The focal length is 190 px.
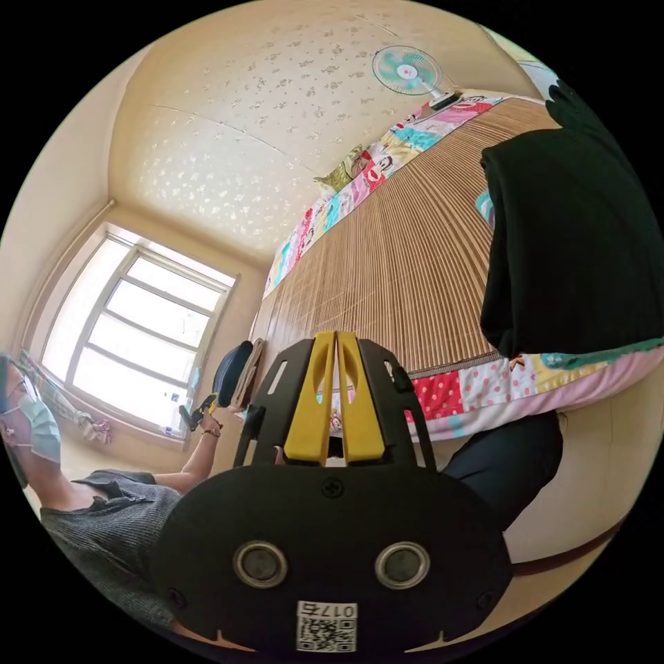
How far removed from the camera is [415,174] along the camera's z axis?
0.532 m

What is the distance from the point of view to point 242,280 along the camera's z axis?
7.039ft

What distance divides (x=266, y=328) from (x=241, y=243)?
4.873ft

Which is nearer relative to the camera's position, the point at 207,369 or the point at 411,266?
the point at 411,266

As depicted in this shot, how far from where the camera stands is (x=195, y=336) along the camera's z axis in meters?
1.845

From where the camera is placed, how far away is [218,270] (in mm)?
2001

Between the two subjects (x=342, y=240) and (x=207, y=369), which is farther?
(x=207, y=369)

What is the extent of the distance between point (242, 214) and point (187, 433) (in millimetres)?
2267

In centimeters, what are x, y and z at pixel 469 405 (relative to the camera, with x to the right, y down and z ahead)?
(20.9, 10.2, 24.1)

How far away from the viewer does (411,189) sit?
530 mm

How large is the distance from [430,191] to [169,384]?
7.897 ft

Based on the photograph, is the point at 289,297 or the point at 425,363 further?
the point at 289,297

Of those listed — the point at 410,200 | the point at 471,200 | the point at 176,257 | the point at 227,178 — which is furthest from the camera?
the point at 176,257

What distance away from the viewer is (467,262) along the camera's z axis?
312 mm

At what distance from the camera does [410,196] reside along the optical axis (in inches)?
20.57

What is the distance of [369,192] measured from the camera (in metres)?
0.811

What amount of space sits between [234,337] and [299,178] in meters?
1.688

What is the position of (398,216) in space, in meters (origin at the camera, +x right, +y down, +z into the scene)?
(0.217, -0.403, 0.540)

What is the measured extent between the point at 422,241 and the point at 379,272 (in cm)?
15.2

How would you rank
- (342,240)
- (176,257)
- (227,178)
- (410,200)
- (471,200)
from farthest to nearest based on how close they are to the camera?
(176,257), (227,178), (342,240), (410,200), (471,200)

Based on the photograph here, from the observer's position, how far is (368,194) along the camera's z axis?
0.817 meters

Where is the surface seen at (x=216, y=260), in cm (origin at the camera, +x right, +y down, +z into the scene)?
(-143.1, -96.2, 199.8)

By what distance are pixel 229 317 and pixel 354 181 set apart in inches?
70.44
